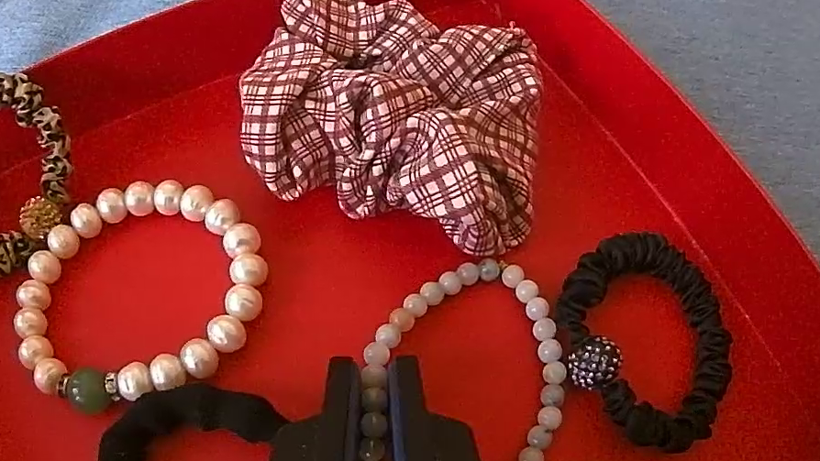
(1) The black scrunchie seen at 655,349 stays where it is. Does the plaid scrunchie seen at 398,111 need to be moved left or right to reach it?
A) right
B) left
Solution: A)
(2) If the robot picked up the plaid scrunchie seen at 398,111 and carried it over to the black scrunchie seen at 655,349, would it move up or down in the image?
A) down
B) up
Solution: A)
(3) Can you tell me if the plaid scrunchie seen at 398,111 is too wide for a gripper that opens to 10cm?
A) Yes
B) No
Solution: B)
